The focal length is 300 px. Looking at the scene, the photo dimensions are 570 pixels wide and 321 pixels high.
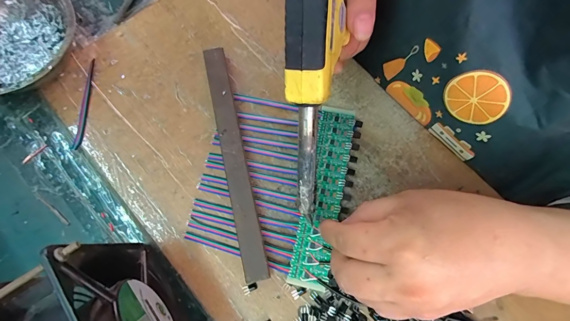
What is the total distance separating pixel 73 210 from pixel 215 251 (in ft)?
0.439

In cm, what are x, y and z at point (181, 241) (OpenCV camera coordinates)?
(-9.0, 7.0, 26.2)

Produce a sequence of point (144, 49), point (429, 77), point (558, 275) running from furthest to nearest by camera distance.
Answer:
point (144, 49) → point (429, 77) → point (558, 275)

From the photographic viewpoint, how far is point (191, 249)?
0.858 feet

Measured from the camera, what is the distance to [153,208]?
269mm

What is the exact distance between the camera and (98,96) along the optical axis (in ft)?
0.971

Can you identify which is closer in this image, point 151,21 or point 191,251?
point 191,251

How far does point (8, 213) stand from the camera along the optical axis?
0.884 ft

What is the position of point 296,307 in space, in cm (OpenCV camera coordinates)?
(1.0, 12.2, 25.2)

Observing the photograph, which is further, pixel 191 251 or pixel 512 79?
pixel 191 251

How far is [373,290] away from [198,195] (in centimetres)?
16.6

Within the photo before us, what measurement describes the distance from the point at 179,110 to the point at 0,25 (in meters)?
0.207

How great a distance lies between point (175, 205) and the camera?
0.270 meters

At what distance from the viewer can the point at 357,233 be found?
0.195m

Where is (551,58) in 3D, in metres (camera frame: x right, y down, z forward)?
(0.171, -0.066, 0.193)

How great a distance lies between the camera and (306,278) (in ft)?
0.822

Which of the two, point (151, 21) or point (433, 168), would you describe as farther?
point (151, 21)

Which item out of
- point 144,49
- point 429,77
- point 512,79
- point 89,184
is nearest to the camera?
point 512,79

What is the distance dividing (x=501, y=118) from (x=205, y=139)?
0.248 metres

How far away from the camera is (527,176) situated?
10.22 inches

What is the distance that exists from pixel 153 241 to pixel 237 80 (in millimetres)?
171

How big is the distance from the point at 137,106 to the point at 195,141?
0.227ft

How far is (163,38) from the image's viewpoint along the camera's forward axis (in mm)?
316
